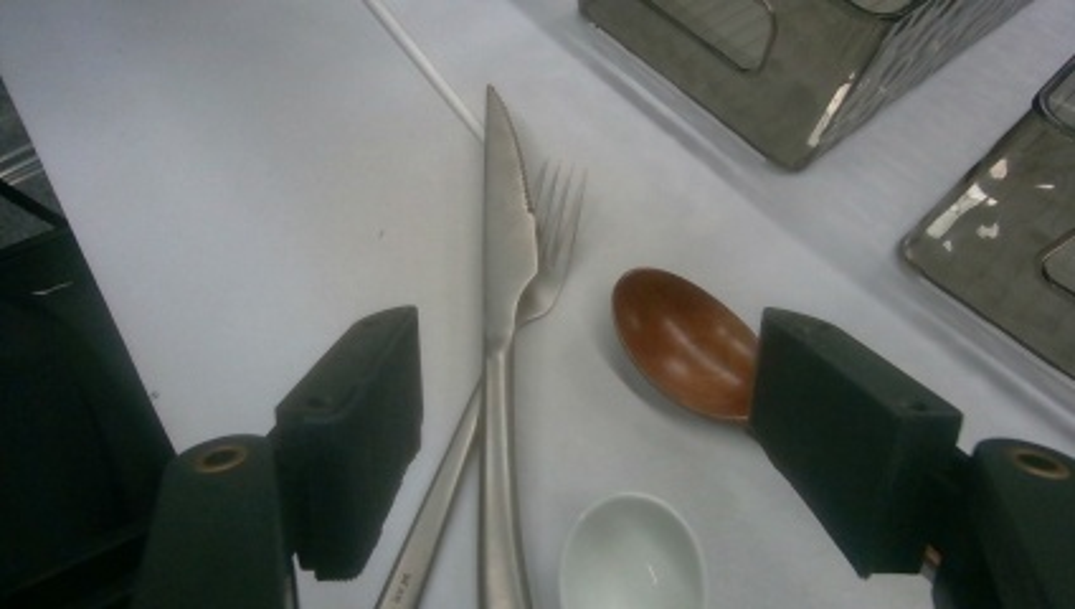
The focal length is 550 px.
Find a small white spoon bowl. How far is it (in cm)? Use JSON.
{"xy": [632, 559], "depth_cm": 16.2}
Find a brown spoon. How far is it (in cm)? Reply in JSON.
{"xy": [685, 343], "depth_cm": 18.7}
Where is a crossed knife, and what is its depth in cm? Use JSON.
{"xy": [505, 255], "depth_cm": 20.7}
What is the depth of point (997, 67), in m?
0.28
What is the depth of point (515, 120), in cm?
26.1
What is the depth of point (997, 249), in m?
0.19
